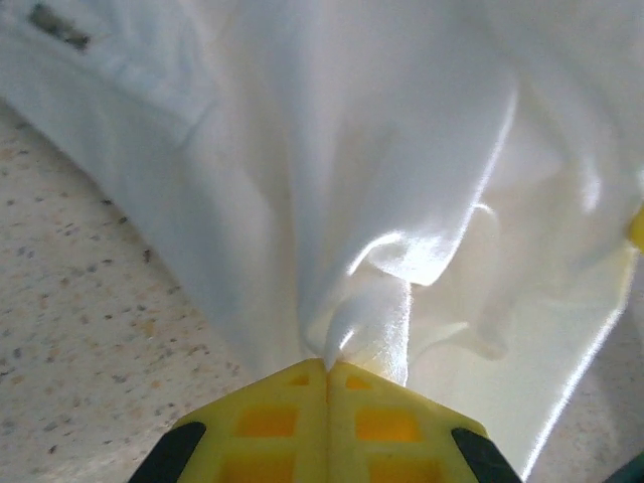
Of the spot at pixel 87,218 and the spot at pixel 353,135, the more distant from the viewpoint is the spot at pixel 353,135.
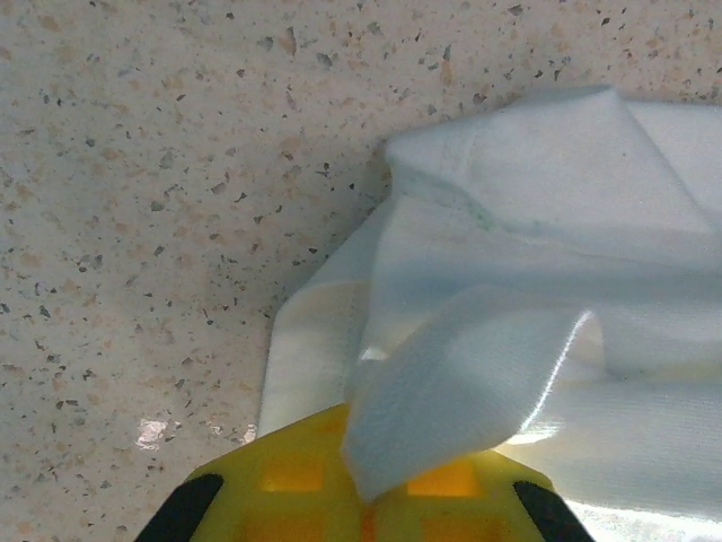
Of the spot at pixel 507,129 and the spot at pixel 449,404, the more distant from the viewpoint is the spot at pixel 507,129.
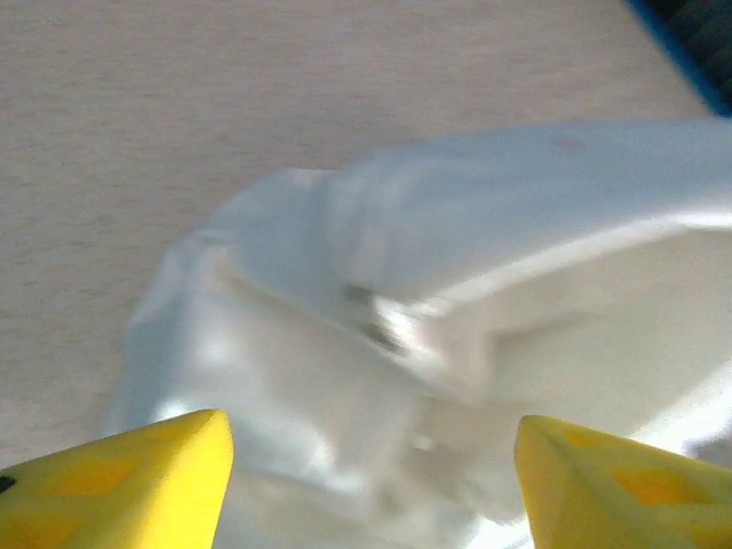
Of the spot at pixel 607,80 and the spot at pixel 58,65, the more distant from the viewpoint is the spot at pixel 607,80.
